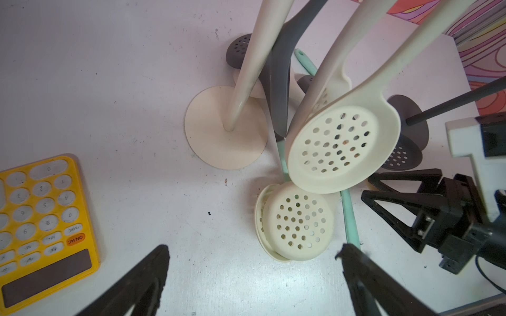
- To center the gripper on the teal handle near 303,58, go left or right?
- Right
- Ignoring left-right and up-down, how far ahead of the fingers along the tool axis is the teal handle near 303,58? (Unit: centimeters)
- 36.3 centimeters
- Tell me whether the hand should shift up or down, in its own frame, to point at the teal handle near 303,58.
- Up
